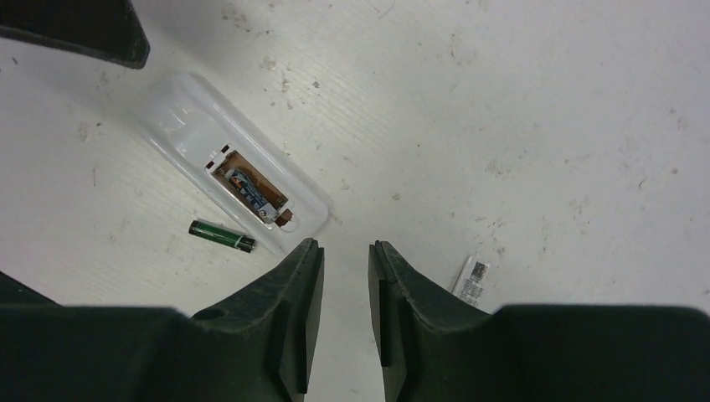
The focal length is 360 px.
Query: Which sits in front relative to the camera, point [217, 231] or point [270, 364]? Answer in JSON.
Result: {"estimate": "point [270, 364]"}
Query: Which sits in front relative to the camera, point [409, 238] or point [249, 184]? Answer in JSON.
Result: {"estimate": "point [249, 184]"}
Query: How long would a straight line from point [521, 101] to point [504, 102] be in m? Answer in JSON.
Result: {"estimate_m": 0.013}
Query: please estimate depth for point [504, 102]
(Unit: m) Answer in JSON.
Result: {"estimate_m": 0.258}
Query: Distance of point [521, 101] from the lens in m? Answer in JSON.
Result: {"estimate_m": 0.260}
